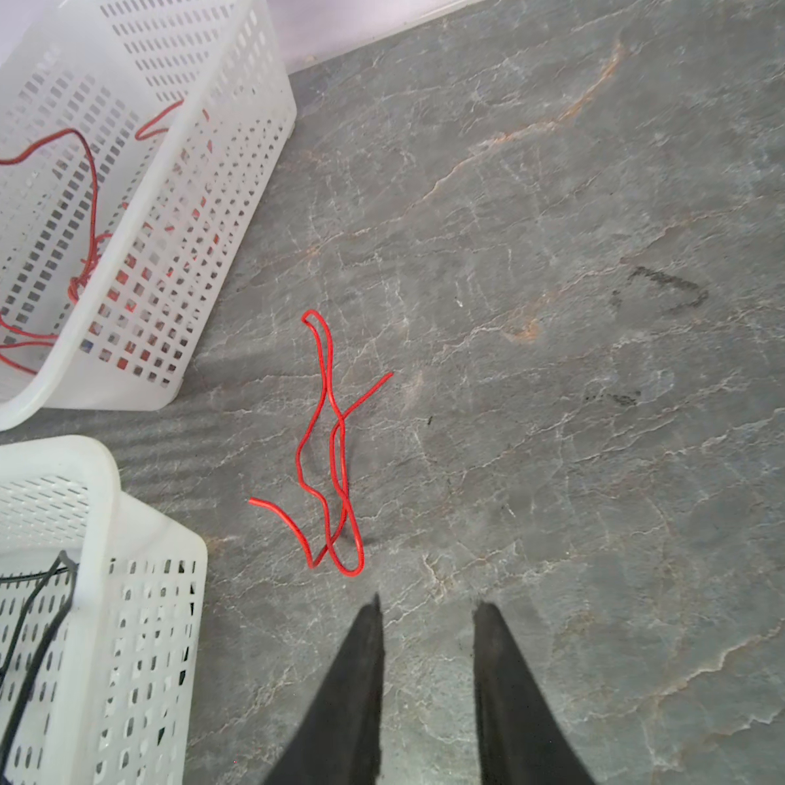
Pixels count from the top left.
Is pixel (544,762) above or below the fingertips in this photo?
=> below
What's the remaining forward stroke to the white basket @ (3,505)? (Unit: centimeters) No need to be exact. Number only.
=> 13
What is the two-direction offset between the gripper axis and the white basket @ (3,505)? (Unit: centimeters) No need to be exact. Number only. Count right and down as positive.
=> (-24, 8)
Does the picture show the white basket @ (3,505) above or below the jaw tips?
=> above
